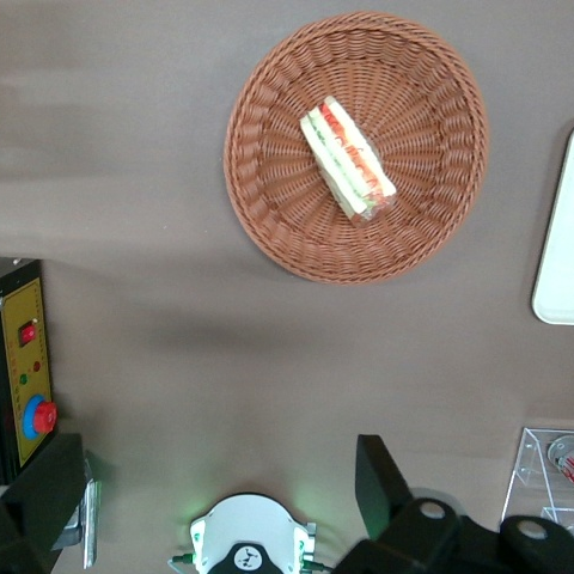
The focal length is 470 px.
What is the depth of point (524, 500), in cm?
71.1
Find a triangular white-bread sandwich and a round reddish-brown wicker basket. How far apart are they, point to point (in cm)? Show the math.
Triangular white-bread sandwich: at (348, 158), depth ≈ 48.6 cm
Round reddish-brown wicker basket: at (267, 181), depth ≈ 57.2 cm
Gap in the image plane ≈ 8.4 cm
Depth gap = 57.2 - 48.6 = 8.6 cm
Total distance = √(gap in the image plane² + depth gap²) = √(8.4² + 8.6²) = 12.0 cm
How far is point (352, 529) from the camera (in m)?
0.740
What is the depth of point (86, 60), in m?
0.546
